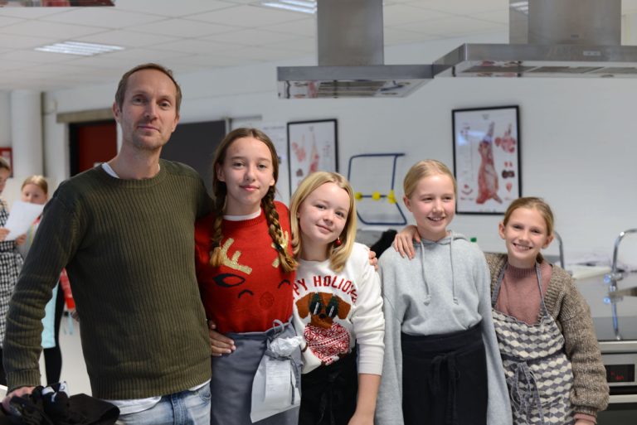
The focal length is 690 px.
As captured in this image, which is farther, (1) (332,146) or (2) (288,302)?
(1) (332,146)

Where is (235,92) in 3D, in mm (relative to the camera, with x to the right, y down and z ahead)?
(-738, -1075, 6211)

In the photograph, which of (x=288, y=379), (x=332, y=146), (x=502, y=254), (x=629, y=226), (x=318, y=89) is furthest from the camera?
(x=332, y=146)

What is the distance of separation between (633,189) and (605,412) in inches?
90.6

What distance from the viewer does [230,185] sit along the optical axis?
1.66m

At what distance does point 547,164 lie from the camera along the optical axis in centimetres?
447

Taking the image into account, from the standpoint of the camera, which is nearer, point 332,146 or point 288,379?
point 288,379

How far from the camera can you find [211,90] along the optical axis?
638 cm

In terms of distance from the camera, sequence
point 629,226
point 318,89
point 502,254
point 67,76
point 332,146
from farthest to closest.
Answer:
1. point 67,76
2. point 332,146
3. point 629,226
4. point 318,89
5. point 502,254

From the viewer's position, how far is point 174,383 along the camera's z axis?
1523 mm

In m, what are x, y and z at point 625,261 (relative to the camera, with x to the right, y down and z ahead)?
(1.85, 0.30, 4.19)

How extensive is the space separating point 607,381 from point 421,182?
93 centimetres

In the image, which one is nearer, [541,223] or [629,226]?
[541,223]

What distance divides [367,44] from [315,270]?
4.54 feet

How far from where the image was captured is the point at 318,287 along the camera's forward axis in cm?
175

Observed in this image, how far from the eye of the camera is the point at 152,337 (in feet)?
4.92

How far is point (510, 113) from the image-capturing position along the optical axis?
4582mm

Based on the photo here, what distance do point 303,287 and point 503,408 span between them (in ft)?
2.07

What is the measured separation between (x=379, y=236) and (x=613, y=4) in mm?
1518

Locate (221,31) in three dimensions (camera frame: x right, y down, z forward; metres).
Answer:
(-0.63, -1.18, 4.51)

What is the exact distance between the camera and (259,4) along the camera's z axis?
3.82m

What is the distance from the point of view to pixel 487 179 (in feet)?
15.5

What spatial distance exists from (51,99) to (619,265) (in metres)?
6.26
